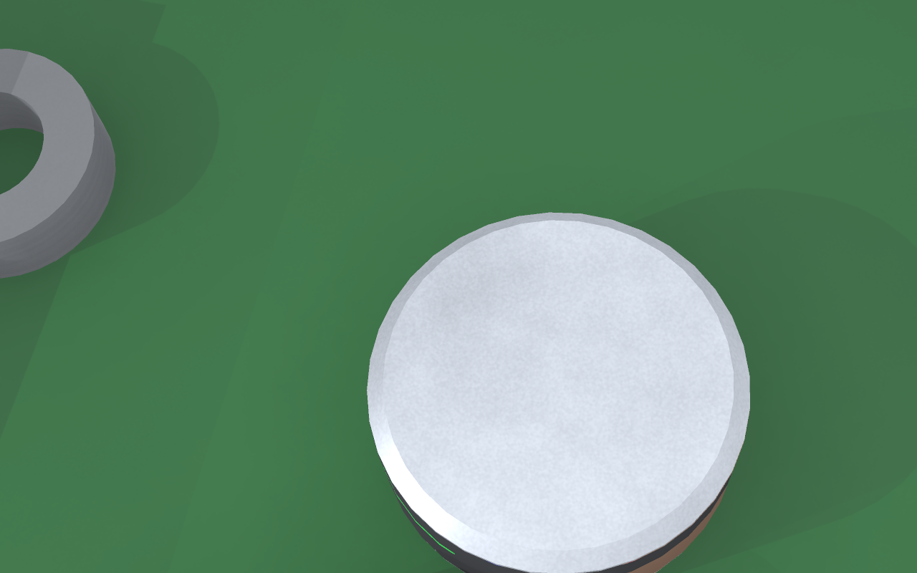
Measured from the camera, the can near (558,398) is 30.9cm away.
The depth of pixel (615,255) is 32.2cm.
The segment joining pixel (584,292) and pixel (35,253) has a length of 14.4cm.
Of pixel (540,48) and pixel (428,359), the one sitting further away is pixel (540,48).
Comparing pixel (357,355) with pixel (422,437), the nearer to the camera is pixel (422,437).
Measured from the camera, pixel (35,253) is 36.3cm away.
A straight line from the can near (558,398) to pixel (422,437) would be 3.1cm long.
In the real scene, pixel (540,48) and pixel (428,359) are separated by 11.2cm, point to point.
